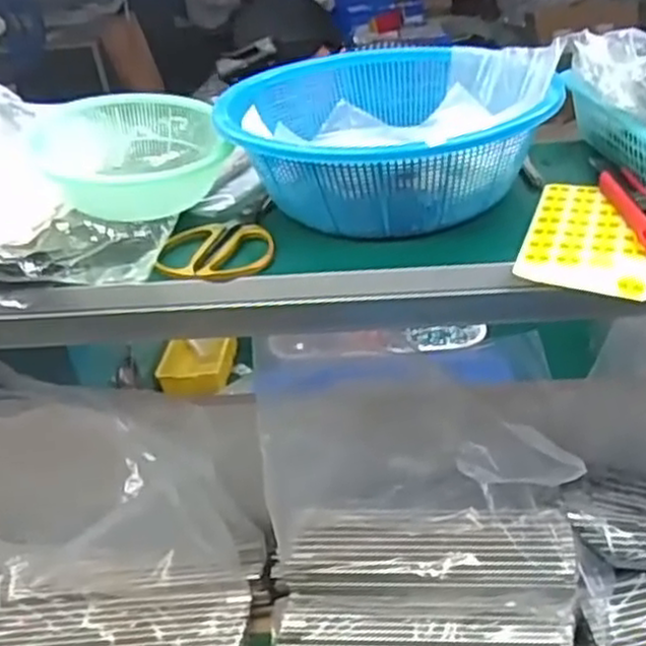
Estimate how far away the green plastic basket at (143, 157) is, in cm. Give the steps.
Edge pixels: (27, 146), (235, 146)
True size: about 17.8 cm
Size in the image = 235 - 27 = 208 px
Focal length: about 760 px
Depth = focal length * true size / size in the image = 760 * 17.8 / 208 = 65.0 cm
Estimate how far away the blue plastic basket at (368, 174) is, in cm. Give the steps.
Edge pixels: (215, 124), (567, 95)
True size: about 30.0 cm
Size in the image = sqrt((567 - 215)^2 + (124 - 95)^2) = 353 px
Depth = focal length * true size / size in the image = 760 * 30.0 / 353 = 64.6 cm
